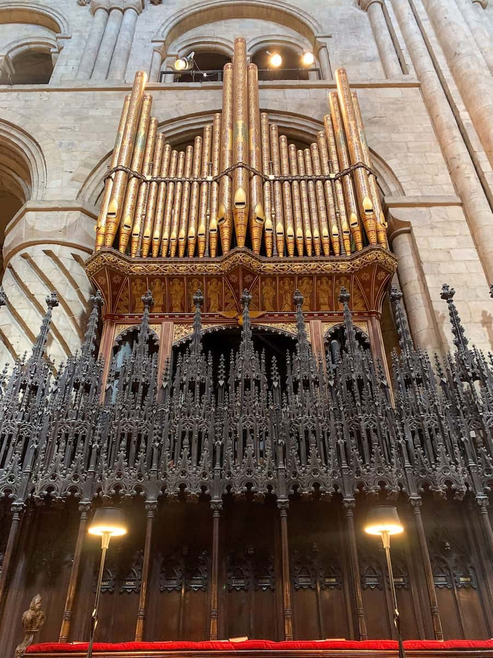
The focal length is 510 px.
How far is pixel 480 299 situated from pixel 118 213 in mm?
6050

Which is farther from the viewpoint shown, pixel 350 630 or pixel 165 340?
pixel 165 340

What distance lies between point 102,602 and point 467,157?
9.81 metres

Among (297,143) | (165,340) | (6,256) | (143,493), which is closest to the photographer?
(143,493)

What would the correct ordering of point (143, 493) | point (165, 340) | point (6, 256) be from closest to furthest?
point (143, 493) → point (165, 340) → point (6, 256)

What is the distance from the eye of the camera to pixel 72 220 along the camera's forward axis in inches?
374

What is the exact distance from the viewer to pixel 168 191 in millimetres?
9125

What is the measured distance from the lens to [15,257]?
9234mm

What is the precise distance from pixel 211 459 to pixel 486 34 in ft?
39.7

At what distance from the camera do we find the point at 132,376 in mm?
6469

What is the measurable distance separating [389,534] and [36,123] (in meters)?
11.0

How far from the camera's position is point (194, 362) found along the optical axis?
6566 millimetres

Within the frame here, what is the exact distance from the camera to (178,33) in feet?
48.2

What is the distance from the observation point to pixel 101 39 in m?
13.9

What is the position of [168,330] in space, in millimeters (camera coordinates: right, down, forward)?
(-1231, 22, 8070)

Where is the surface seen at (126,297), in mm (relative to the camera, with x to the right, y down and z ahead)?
(-1905, -501, 8148)

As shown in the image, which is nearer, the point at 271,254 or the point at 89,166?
the point at 271,254

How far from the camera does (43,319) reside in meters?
7.67

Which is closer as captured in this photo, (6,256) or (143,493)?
(143,493)

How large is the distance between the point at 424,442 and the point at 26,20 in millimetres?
16161

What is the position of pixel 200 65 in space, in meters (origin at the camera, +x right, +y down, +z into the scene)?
(-1.40, -7.97, 15.49)

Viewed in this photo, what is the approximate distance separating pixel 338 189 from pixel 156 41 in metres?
8.35

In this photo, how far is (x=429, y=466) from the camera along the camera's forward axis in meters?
5.66
